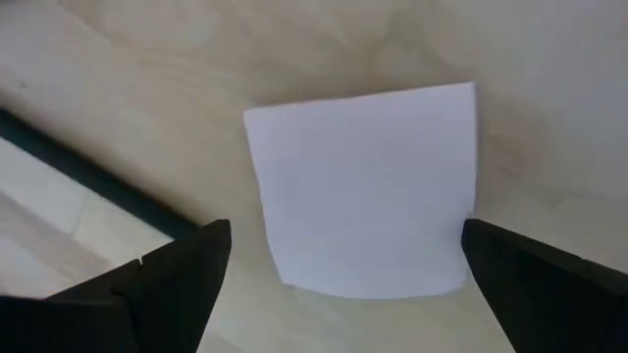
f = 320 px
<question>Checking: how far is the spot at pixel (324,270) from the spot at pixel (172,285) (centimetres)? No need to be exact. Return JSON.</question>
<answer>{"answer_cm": 7}</answer>
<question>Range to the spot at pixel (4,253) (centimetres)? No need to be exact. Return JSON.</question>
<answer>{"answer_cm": 16}</answer>
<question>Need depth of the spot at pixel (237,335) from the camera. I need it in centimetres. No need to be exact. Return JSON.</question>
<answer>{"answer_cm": 15}</answer>
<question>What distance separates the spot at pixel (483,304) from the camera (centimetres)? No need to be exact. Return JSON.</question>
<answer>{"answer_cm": 13}</answer>
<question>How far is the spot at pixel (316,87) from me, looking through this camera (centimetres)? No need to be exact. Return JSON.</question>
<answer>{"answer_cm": 10}</answer>
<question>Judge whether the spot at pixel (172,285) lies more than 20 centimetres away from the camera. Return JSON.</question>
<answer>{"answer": false}</answer>
